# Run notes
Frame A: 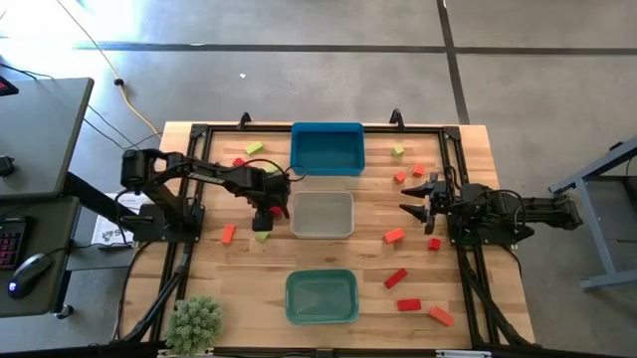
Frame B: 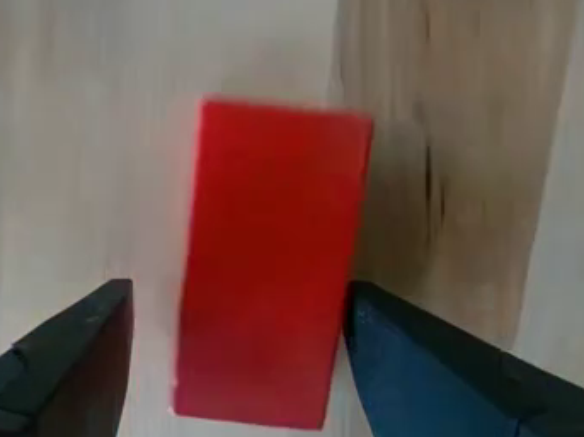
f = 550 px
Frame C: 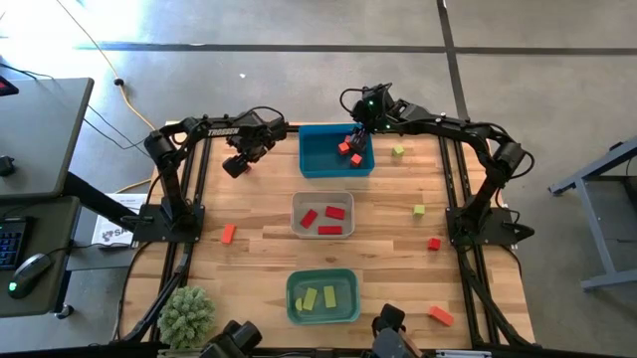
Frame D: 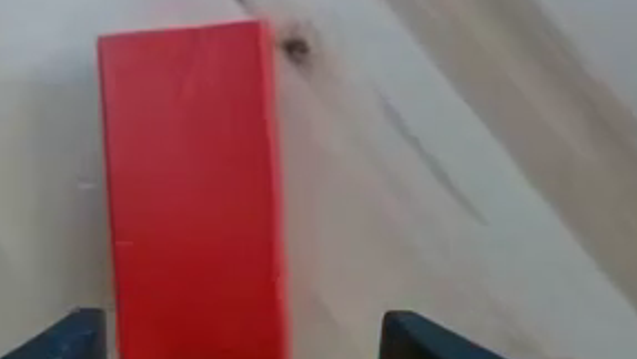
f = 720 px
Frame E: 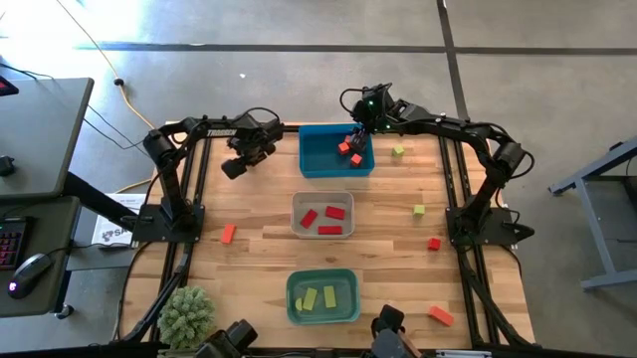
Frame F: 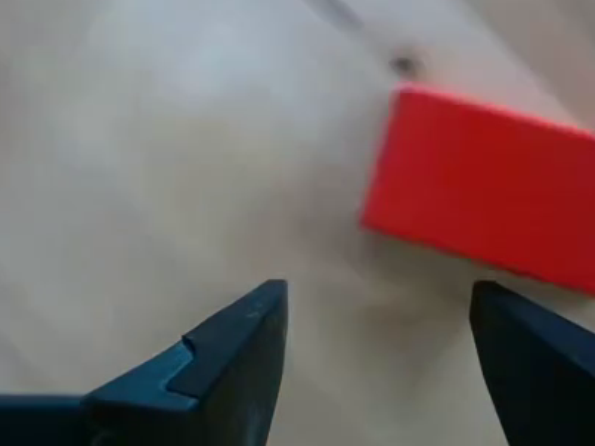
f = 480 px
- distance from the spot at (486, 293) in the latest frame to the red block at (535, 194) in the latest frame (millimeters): 23
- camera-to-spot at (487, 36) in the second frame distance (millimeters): 107
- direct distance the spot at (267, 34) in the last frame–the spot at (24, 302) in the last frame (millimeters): 101
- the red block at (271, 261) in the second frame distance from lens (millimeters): 95
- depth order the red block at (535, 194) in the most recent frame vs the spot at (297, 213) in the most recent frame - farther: spot at (297, 213) in the most recent frame
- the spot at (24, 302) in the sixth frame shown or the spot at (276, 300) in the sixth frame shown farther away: spot at (24, 302) in the sixth frame shown
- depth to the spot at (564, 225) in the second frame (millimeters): 117
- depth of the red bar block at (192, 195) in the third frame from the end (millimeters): 123
